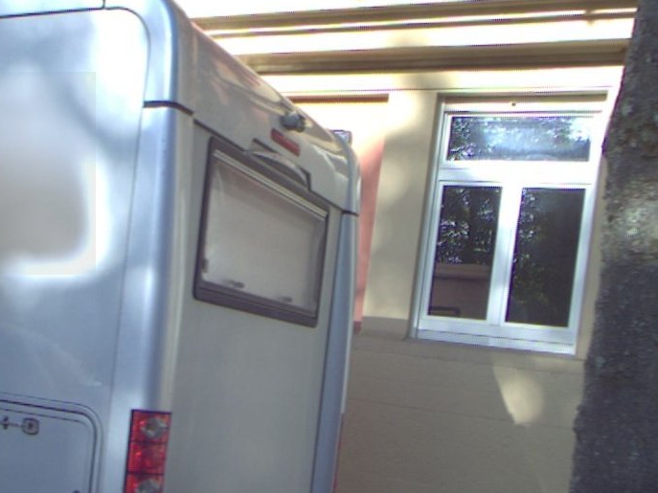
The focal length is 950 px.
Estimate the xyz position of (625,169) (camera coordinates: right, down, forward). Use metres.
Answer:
(1.11, -0.26, 3.91)

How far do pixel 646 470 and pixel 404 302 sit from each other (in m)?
3.52

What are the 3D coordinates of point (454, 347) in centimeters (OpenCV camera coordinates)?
(87, 71, 696)

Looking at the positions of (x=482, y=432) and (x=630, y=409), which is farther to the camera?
(x=482, y=432)

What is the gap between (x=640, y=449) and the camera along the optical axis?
3713mm

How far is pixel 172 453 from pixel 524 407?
3994 millimetres

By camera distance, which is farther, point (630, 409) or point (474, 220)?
point (474, 220)

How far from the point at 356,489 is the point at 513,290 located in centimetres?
177

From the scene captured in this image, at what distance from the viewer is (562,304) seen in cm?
1197

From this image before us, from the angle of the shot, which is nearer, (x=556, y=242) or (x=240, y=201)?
(x=240, y=201)

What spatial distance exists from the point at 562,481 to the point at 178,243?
167 inches

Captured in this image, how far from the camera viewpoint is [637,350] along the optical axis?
12.3 feet

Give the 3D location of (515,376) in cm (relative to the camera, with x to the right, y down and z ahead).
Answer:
(125, 87, 670)

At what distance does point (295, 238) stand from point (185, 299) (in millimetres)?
1317

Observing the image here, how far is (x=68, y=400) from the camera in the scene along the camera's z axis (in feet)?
10.2

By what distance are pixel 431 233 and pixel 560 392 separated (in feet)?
4.84

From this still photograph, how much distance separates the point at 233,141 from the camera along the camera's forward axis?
11.9ft

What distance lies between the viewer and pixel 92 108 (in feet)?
10.7

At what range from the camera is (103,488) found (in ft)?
9.91

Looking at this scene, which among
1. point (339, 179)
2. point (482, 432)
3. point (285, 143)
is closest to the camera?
point (285, 143)

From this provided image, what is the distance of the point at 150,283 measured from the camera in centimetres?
307

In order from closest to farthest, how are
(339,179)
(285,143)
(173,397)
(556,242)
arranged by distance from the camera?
(173,397), (285,143), (339,179), (556,242)

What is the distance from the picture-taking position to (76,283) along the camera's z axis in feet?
10.4
